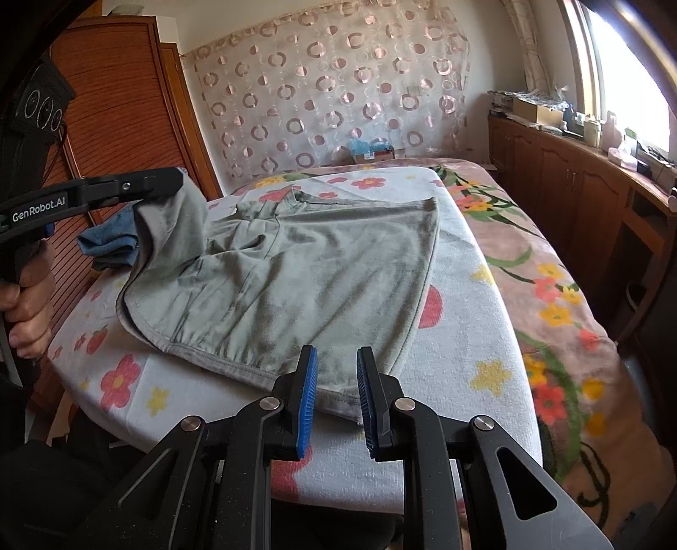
| distant one of the point at (283, 250), the grey-green pants at pixel (305, 275) | point at (283, 250) |
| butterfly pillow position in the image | not in this picture |
| camera depth of the point at (457, 319) (mm) | 167 |
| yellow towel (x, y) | not in the image |
